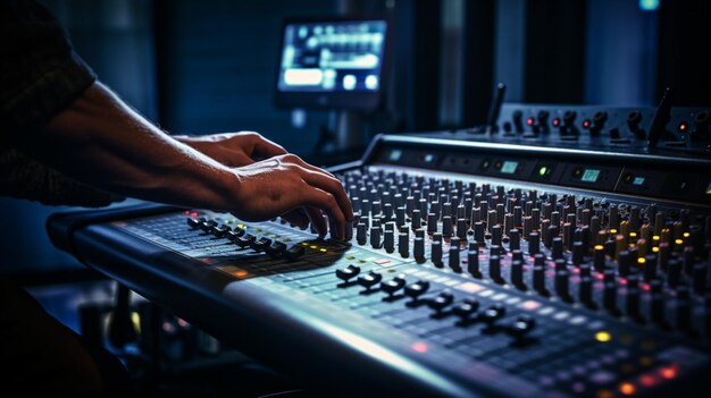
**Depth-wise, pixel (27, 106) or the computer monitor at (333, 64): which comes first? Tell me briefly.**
Pixel (27, 106) is in front.

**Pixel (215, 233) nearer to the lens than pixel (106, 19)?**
yep

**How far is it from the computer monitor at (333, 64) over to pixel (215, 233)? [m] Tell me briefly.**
1.90 m or so.

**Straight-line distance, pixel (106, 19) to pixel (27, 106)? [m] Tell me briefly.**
Around 3.90 m, point to point.

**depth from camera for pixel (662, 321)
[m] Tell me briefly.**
Roughly 2.03 m.

